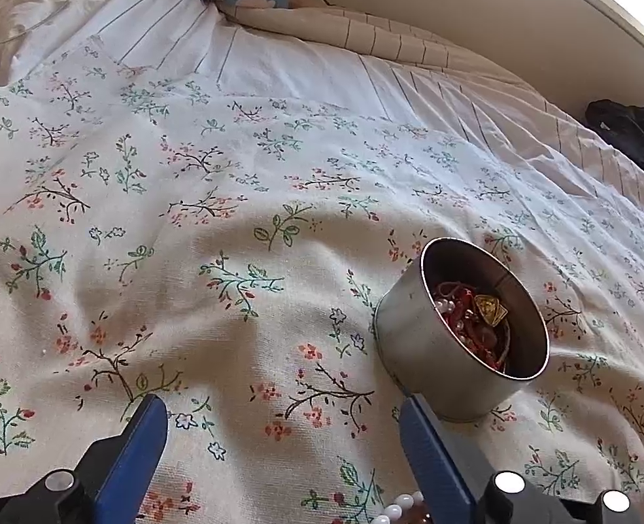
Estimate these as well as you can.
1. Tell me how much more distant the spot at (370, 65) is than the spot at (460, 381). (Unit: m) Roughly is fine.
0.50m
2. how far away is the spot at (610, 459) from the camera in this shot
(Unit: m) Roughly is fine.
0.20m
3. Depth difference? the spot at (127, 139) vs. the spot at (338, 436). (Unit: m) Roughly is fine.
0.11m
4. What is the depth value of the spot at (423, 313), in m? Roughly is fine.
0.19m
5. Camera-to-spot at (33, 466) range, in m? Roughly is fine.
0.12m
